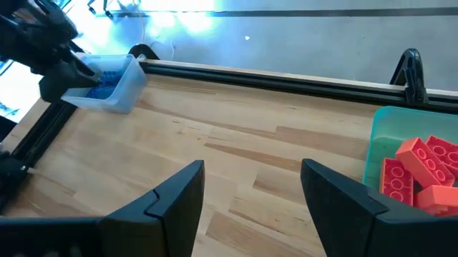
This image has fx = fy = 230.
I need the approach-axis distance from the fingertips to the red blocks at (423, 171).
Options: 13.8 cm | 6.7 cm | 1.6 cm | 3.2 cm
13.8 cm
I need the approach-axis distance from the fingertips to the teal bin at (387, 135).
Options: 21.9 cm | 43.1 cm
21.9 cm
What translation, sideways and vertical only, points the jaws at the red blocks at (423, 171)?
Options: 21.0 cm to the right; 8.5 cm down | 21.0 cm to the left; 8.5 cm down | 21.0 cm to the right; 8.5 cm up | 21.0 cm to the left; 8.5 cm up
21.0 cm to the right; 8.5 cm down
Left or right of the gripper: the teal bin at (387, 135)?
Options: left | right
right
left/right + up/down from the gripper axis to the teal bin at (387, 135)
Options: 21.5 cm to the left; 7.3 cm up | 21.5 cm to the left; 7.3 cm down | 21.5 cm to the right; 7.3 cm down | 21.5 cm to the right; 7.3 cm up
21.5 cm to the right; 7.3 cm down
